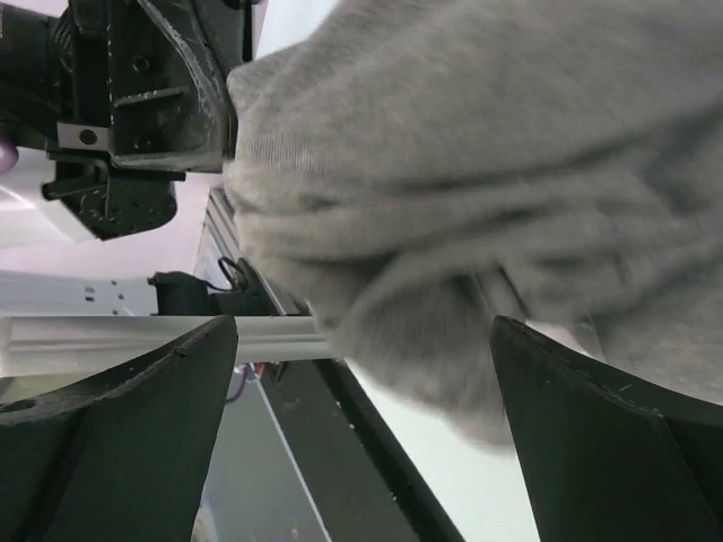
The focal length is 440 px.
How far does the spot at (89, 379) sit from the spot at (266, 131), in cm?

7.5

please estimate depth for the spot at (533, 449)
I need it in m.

0.113

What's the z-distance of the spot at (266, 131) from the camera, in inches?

4.8

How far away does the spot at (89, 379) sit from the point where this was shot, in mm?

92

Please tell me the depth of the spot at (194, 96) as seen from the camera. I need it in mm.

147

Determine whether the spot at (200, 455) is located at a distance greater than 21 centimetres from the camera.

no

